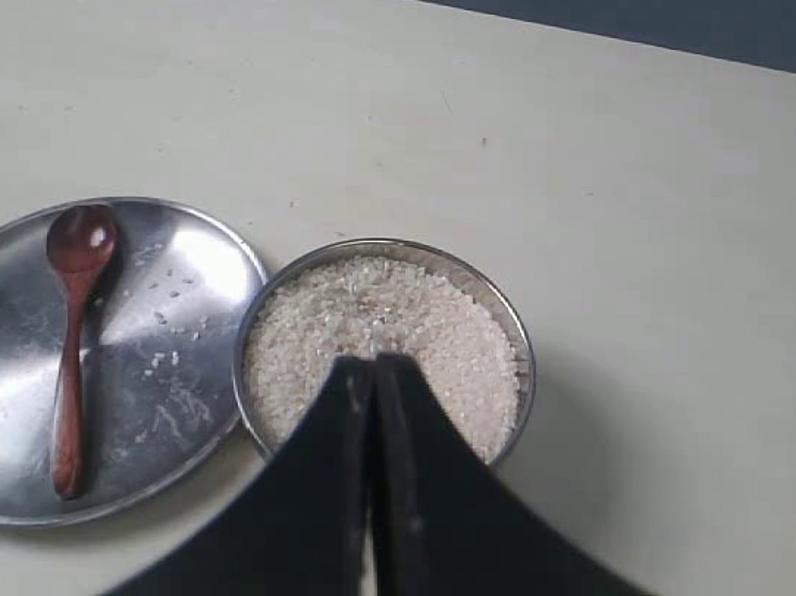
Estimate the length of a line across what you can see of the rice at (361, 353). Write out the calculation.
True size ≈ 12.6 cm
Edges: (247, 344), (514, 365)
Size in the image = √((514 − 247)² + (365 − 344)²) = 268 px
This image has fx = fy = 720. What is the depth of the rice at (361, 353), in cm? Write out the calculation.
Depth = focal length × true size ÷ size in the image = 720 × 12.6 ÷ 268 = 33.9 cm
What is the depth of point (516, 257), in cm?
46.4
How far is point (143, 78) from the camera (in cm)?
57.0
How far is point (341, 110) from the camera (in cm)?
55.7
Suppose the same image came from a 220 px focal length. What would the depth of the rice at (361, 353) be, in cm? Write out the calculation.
Depth = focal length × true size ÷ size in the image = 220 × 12.6 ÷ 268 = 10.3 cm
